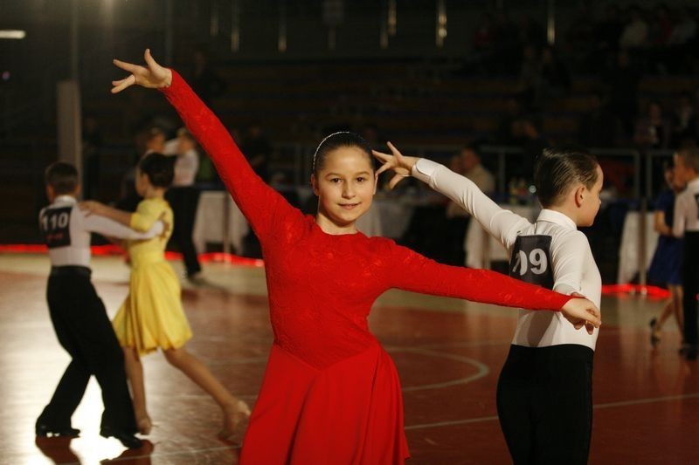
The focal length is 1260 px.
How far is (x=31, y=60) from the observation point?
22.4 meters

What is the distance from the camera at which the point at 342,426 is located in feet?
13.4

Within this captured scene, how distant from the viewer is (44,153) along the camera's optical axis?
2273 cm

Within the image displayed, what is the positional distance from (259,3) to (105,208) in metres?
19.6

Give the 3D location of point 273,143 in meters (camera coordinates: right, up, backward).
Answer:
(-1.27, 1.47, -20.88)

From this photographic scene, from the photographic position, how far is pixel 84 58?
913 inches

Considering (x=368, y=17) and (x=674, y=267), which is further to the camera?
(x=368, y=17)

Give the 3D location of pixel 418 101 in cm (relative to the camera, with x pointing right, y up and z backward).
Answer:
(122, 231, -2220)

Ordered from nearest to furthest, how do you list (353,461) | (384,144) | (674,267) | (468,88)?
(353,461), (674,267), (384,144), (468,88)

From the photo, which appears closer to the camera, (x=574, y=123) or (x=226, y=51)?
(x=574, y=123)

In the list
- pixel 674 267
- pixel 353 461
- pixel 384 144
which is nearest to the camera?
pixel 353 461

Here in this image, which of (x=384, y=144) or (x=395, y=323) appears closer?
(x=395, y=323)

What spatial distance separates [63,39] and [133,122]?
8.25 ft

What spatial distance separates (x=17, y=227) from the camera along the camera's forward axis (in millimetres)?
22062

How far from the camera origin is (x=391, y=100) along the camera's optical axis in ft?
74.0

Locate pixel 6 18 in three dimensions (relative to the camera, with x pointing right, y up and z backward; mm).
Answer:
(-3912, 2442, -14391)

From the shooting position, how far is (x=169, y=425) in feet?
24.3

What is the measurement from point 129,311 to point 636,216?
825 cm

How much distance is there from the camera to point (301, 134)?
73.3 feet

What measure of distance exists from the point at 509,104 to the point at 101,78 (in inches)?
371

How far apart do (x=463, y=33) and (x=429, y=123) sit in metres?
3.12

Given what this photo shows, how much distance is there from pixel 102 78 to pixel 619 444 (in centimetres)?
1816

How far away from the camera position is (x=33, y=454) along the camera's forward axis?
22.0ft
